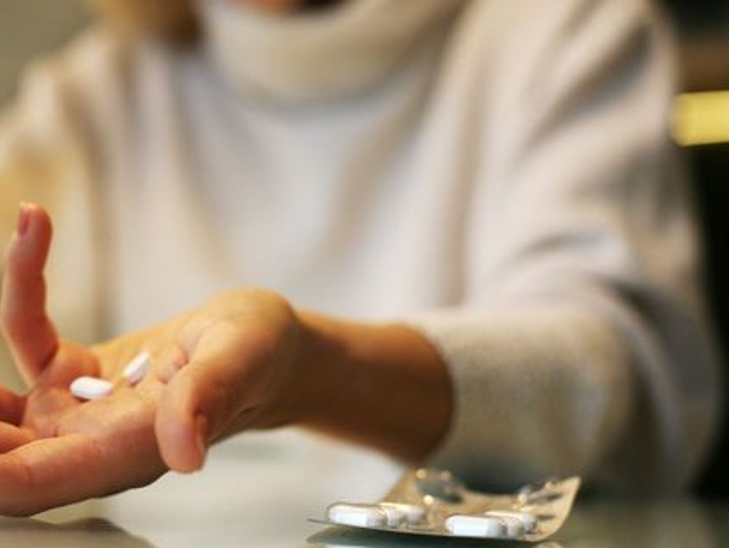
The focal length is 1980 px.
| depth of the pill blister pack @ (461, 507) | 0.57 m |
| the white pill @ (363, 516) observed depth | 0.47 m |
